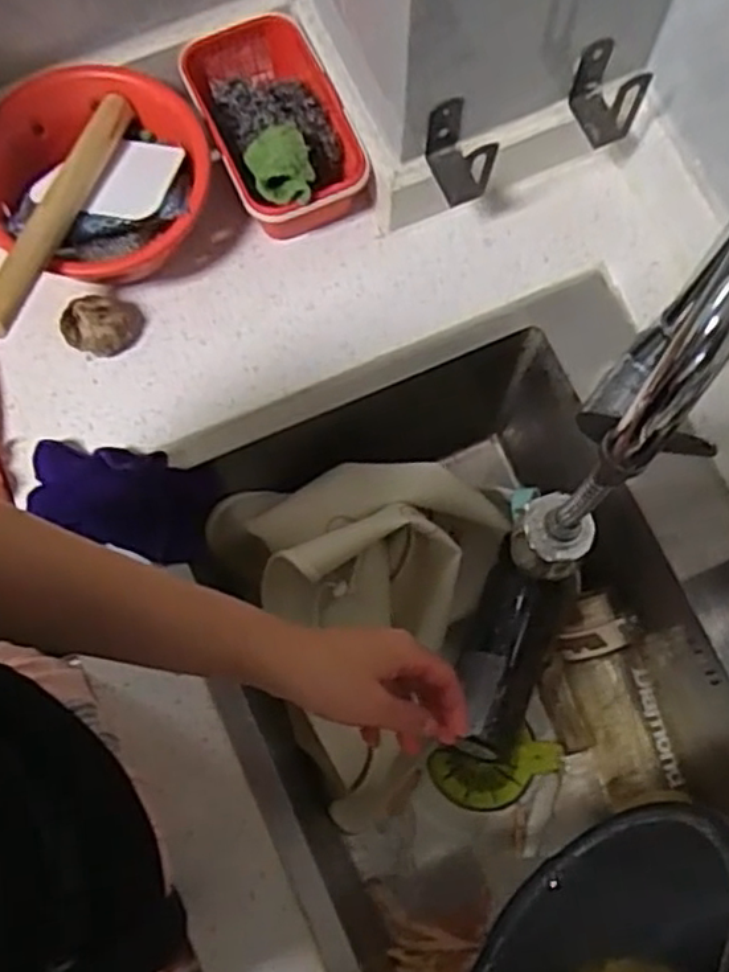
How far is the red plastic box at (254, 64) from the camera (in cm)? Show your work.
Opposite edges: (230, 26), (325, 225)
Real size ≈ 18.6 cm
Size in the image = √((325 - 230)² + (225 - 26)²) = 221 px
Focal length ≈ 840 px
Distance from the camera = focal length · real size / size in the image = 840 · 18.6 / 221 = 70.7 cm
